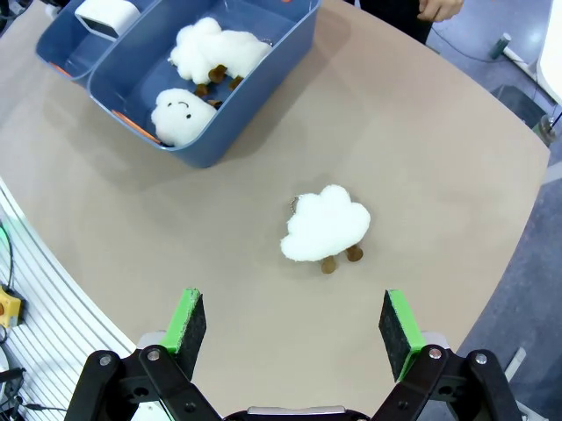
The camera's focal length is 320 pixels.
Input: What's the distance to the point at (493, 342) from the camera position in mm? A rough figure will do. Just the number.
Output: 1112
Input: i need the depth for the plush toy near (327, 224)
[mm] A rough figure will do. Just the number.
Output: 344
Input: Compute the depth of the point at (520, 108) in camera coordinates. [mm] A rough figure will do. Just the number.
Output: 857
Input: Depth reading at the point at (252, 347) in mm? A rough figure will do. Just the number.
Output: 367
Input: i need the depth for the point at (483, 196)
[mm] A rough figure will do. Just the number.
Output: 373
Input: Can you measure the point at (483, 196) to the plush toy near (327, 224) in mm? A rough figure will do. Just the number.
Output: 229
